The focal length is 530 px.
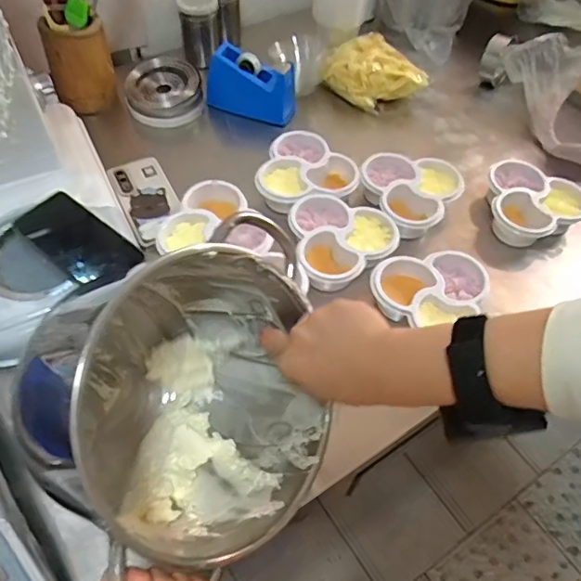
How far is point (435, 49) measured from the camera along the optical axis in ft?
3.181

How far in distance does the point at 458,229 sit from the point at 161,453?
1.774ft

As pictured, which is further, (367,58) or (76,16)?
(367,58)

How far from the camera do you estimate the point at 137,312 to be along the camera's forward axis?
542 millimetres

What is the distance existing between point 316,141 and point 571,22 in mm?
645

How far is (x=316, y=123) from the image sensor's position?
93.1 cm

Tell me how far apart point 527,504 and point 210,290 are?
3.684 ft

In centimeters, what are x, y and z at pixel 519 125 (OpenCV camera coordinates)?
(38.1, -27.4, 87.7)

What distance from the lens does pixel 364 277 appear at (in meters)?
0.686

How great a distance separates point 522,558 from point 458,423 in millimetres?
1072

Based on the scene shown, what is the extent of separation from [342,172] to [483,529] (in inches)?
37.54

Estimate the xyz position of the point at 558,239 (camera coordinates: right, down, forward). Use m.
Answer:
(0.372, -0.070, 0.731)

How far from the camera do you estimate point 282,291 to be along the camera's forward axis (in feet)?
1.506

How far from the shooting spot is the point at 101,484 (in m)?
0.500

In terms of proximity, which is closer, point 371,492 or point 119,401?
point 119,401

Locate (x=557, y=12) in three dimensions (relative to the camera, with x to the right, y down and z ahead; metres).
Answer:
(0.518, -0.539, 1.022)

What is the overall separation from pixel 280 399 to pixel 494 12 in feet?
3.239

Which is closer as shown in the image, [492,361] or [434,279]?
[492,361]

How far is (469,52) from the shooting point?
1162 millimetres

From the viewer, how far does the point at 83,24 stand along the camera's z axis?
0.751 metres

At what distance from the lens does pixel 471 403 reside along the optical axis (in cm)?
34.8

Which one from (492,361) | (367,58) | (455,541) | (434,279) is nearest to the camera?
(492,361)

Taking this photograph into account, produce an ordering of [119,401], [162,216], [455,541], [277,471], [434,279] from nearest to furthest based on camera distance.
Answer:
1. [277,471]
2. [119,401]
3. [434,279]
4. [162,216]
5. [455,541]
